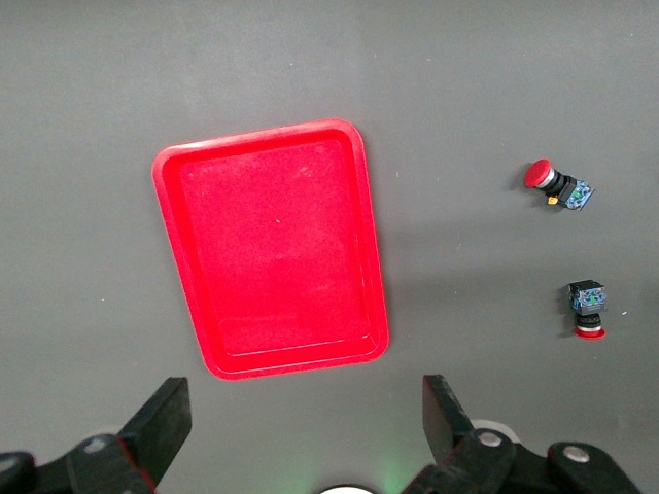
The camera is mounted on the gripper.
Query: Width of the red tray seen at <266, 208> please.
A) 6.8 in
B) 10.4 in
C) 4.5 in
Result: B) 10.4 in
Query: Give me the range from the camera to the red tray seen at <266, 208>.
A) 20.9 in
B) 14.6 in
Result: A) 20.9 in
